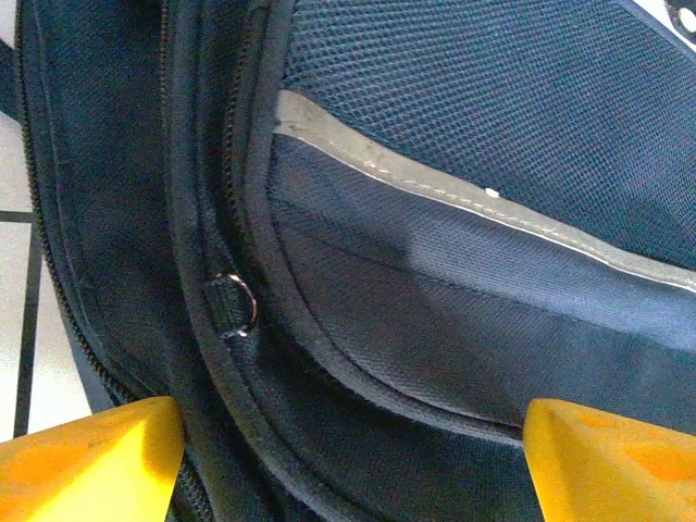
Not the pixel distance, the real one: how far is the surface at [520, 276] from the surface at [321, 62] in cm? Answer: 8.0
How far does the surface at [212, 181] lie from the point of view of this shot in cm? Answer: 8.8
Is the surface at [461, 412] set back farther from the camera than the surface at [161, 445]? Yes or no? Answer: Yes.
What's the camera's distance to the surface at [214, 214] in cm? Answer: 8.8
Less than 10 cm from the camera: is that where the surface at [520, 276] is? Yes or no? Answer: No.
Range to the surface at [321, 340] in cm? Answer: 9.3
